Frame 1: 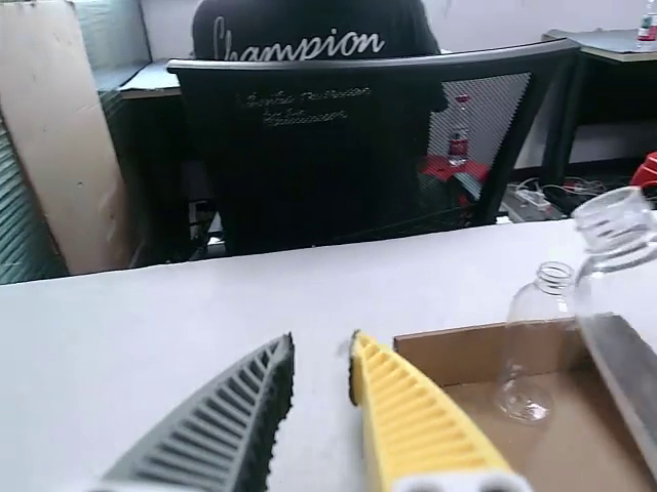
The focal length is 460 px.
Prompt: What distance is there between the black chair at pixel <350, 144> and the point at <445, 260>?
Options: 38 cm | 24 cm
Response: 24 cm

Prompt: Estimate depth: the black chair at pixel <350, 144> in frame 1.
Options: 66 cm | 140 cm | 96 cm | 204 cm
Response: 66 cm

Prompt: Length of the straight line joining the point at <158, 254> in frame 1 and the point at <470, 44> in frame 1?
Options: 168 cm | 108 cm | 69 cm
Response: 168 cm

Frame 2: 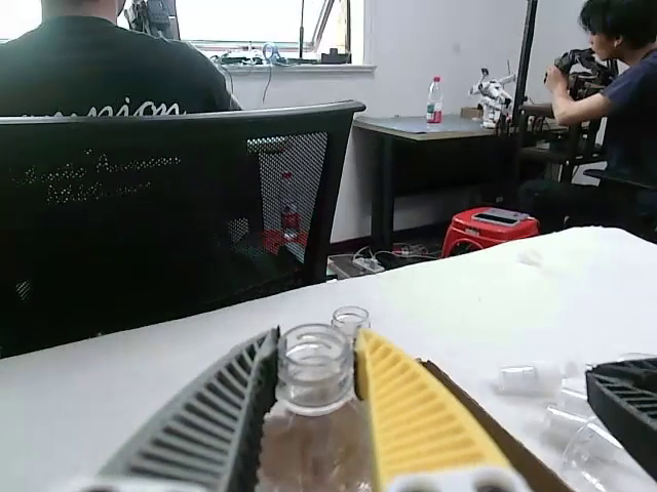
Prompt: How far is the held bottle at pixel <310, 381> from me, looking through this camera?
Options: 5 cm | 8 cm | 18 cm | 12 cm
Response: 12 cm

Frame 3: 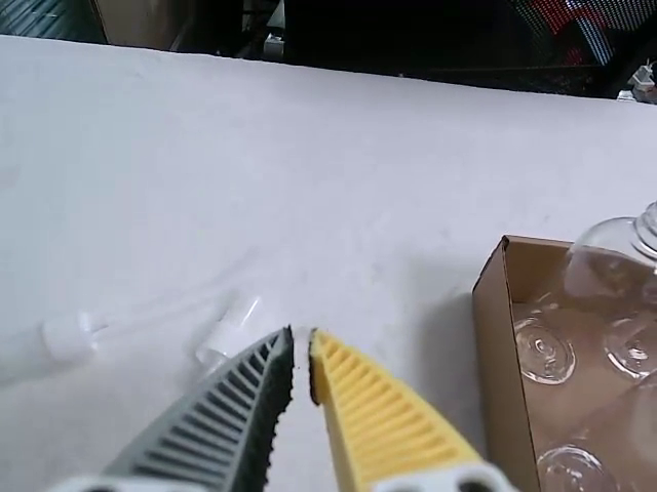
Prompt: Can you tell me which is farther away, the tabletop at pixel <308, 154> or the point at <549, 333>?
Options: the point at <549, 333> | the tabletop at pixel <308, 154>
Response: the tabletop at pixel <308, 154>

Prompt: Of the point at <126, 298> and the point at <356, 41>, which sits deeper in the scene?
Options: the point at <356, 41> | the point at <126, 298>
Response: the point at <356, 41>

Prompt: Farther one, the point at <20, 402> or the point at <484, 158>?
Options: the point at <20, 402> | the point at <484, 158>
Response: the point at <484, 158>

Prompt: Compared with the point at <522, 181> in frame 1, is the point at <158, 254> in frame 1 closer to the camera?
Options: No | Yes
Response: Yes

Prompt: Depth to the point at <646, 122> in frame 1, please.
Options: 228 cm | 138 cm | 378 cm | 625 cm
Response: 228 cm

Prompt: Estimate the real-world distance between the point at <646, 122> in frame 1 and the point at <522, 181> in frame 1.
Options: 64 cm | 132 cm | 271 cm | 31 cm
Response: 64 cm

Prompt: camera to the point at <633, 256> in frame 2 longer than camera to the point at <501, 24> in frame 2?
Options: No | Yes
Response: No

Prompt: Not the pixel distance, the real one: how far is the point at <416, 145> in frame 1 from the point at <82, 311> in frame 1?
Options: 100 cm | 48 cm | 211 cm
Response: 48 cm

